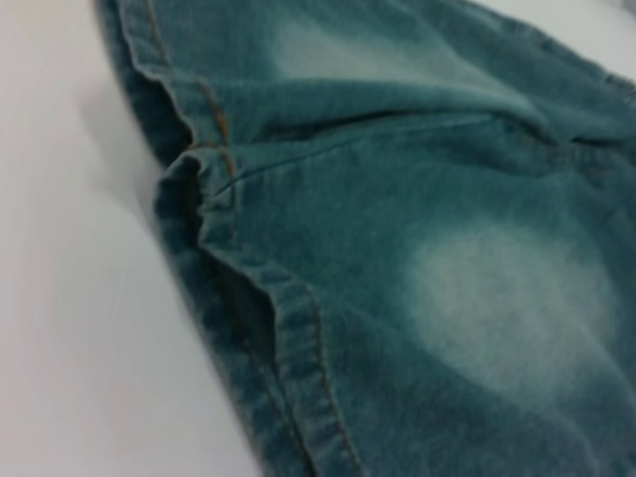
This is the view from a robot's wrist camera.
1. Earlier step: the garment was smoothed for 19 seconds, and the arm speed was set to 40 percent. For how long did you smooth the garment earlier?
I smoothed the garment for 19 seconds.
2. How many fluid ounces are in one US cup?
There are 8 US fluid ounces in one US cup.
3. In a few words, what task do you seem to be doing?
Possibly handling or folding a denim garment
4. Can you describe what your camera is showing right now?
A blue-green denim garment with pale faded patches lies on a plain white surface. Its hemmed edges run along the left side, with visible stitching and some folds in the fabric. The picture is somewhat blurry.
5. Could you check which is nearer to the camera, the stitched hem located at column 298, row 338 or the spot at pixel column 363, row 310?
the stitched hem located at column 298, row 338
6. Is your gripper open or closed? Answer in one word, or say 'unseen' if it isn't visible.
Unseen
